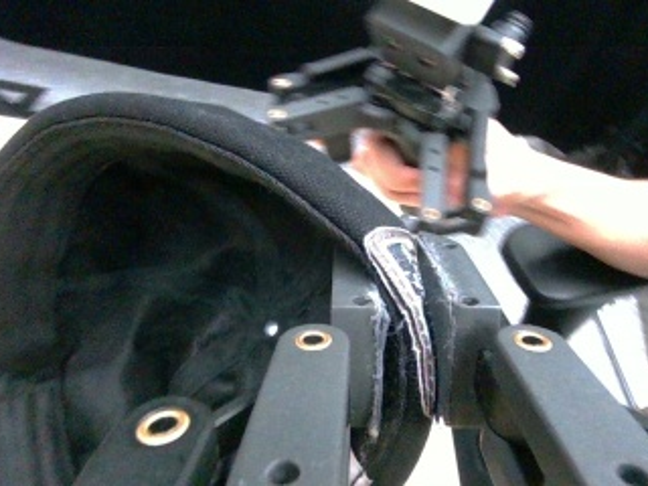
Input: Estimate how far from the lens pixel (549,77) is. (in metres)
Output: Depth: 1.549m.
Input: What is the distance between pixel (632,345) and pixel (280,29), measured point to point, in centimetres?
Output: approx 149.9cm
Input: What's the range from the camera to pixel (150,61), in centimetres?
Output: Roughly 140.6cm from the viewpoint.
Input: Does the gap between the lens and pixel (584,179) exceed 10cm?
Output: Yes.
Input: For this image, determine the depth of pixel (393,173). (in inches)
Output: 9.8in, roughly.
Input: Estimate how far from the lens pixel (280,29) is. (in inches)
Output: Depth: 51.3in.
